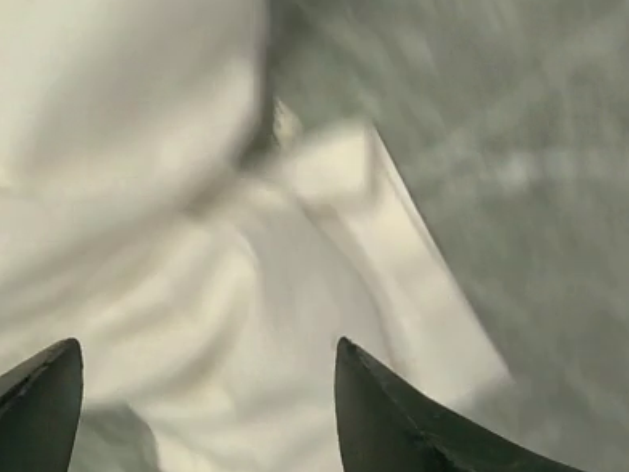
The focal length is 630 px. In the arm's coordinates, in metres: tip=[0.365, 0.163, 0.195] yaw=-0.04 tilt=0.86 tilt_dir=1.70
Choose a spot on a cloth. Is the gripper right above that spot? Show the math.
Cloth: at (39, 124)
Spot straight below the gripper: (272, 310)
Gap right in the image: about -0.094 m
Gap up in the image: about 0.078 m
Image right, in the arm's axes = (cos(yaw), sin(yaw)) = (cos(-0.04), sin(-0.04)) = (0.999, -0.040)
Image up, in the arm's axes = (-sin(yaw), cos(yaw)) = (0.040, 0.999)
Move = gap right * image right + gap up * image up = -0.094 * (0.999, -0.040) + 0.078 * (0.040, 0.999) = (-0.091, 0.082) m
New position = tip + move = (0.365, 0.163) + (-0.091, 0.082) = (0.274, 0.245) m
Length of the move = sqrt((-0.091)^2 + 0.082^2) = 0.122 m
Lined up (within 0.02 m)? 0.122 >= 0.02, so no
